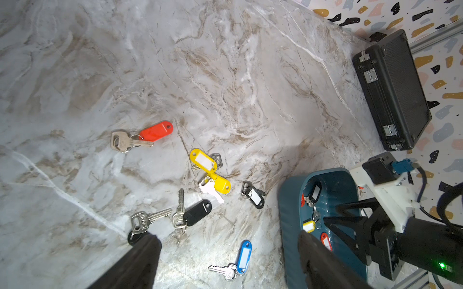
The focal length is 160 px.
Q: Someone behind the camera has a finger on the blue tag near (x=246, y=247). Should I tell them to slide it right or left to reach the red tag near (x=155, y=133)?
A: Left
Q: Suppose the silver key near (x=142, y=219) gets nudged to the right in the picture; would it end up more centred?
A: Yes
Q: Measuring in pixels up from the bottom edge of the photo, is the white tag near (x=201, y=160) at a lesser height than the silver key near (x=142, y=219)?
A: No
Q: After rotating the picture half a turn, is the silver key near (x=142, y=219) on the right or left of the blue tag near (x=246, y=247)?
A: Right
